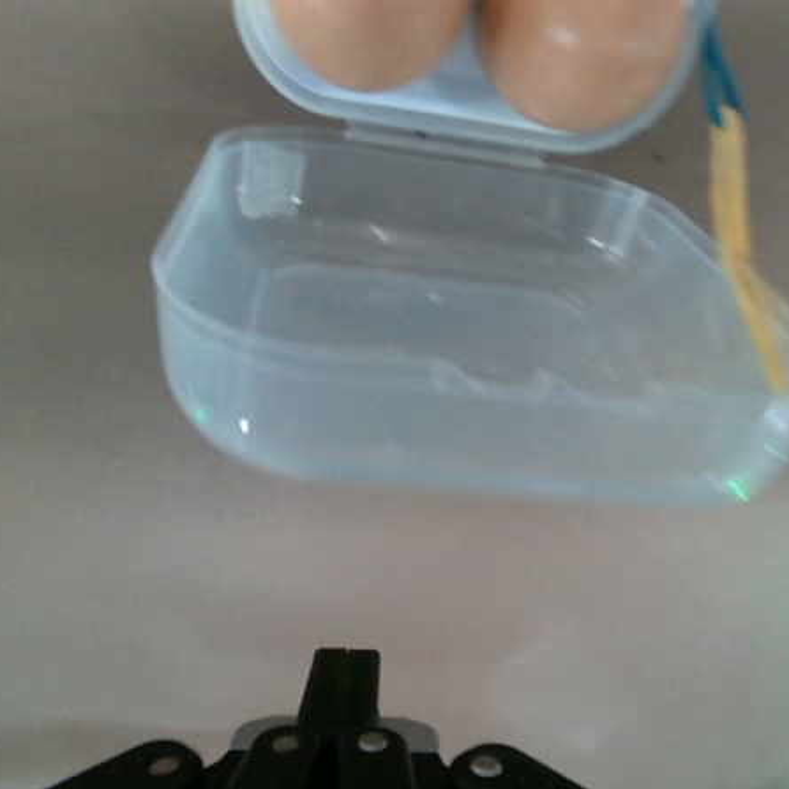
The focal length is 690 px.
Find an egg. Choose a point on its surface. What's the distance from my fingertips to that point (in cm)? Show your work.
Where the fingertips would meet: at (345, 689), depth ≈ 16.4 cm
Egg: at (366, 45), depth ≈ 12.7 cm
Ahead = object depth − fingertip depth = 12.7 − 16.4 = -3.7 cm
Right of the fingertips ≈ 0.6 cm
Down from the fingertips ≈ -13.5 cm
Distance = √(ahead² + right² + down²) = √((-3.7)² + 0.6² + (-13.5)²) = 14.0 cm
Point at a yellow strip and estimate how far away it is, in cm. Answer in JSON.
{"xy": [729, 203], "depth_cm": 21.2}
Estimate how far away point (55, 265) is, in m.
0.213
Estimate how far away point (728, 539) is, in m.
0.333
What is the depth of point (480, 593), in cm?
35.1
